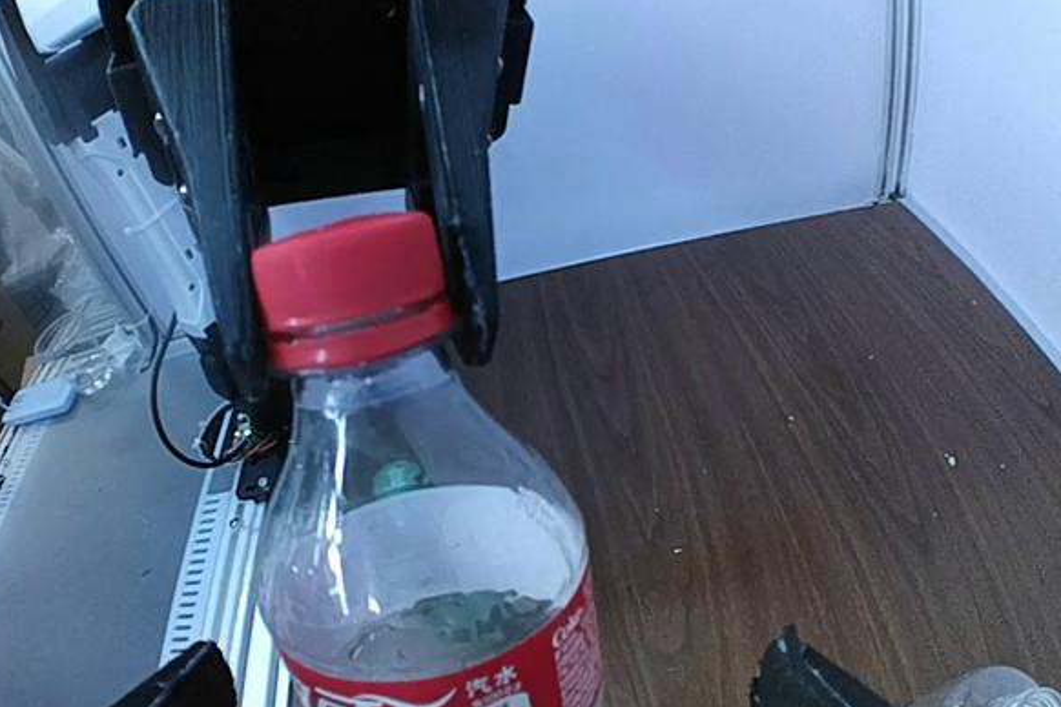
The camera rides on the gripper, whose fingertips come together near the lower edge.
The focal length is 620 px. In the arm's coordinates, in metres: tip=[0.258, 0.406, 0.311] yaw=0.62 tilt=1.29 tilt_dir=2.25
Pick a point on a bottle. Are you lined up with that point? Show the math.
Bottle: at (423, 578)
Spot straight below the gripper: (496, 687)
Gap right in the picture ≈ -0.007 m
Gap up in the picture ≈ 0.012 m
Picture right, in the arm's axes = (cos(yaw), sin(yaw)) = (cos(0.62), sin(0.62)) = (0.814, 0.581)
Picture up, in the arm's axes = (-sin(yaw), cos(yaw)) = (-0.581, 0.814)
Move = gap right * picture right + gap up * picture up = -0.007 * (0.814, 0.581) + 0.012 * (-0.581, 0.814) = (-0.013, 0.006) m
Goal = tip + move = (0.258, 0.406) + (-0.013, 0.006) = (0.245, 0.412) m
Distance to move = sqrt((-0.013)^2 + 0.006^2) = 0.014 m
Lined up (within 0.02 m)? 0.014 < 0.02, so yes
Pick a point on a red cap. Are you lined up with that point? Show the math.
Red cap: at (354, 296)
Spot straight below the gripper: (496, 687)
Gap right in the picture ≈ -0.007 m
Gap up in the picture ≈ 0.035 m
Picture right, in the arm's axes = (cos(yaw), sin(yaw)) = (cos(0.62), sin(0.62)) = (0.814, 0.581)
Picture up, in the arm's axes = (-sin(yaw), cos(yaw)) = (-0.581, 0.814)
Move = gap right * picture right + gap up * picture up = -0.007 * (0.814, 0.581) + 0.035 * (-0.581, 0.814) = (-0.026, 0.024) m
Goal = tip + move = (0.258, 0.406) + (-0.026, 0.024) = (0.232, 0.430) m
Distance to move = sqrt((-0.026)^2 + 0.024^2) = 0.035 m
Lined up (within 0.02 m)? 0.035 >= 0.02, so no
